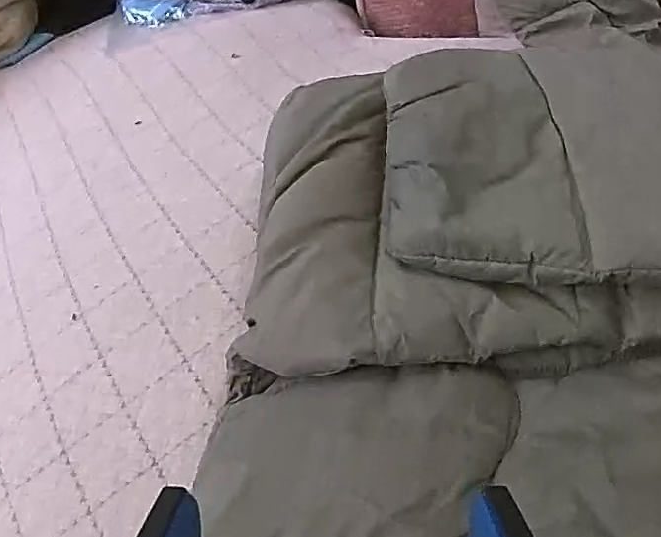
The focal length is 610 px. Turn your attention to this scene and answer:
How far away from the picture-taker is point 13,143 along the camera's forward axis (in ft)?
1.541

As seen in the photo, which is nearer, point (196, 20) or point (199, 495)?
point (199, 495)

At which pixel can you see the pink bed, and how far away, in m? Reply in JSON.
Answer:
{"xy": [24, 295], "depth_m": 0.328}

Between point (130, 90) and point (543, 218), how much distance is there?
1.262 ft

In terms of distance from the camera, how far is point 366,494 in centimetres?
17.5

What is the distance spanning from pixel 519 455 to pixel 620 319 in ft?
0.210

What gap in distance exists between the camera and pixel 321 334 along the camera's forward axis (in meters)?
0.210

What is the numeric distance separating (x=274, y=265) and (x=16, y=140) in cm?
36.1

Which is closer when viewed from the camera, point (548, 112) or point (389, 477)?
point (389, 477)

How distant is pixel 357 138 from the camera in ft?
0.908

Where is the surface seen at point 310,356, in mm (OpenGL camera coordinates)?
(-7, -31, -211)

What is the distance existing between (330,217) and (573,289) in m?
0.096

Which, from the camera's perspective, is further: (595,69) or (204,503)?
(595,69)

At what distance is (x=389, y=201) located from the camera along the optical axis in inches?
9.04

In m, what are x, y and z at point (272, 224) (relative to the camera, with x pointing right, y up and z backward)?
(-0.024, 0.018, -0.252)

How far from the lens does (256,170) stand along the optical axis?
1.223 feet

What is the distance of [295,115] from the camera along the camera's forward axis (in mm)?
303

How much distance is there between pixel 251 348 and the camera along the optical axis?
0.223 m
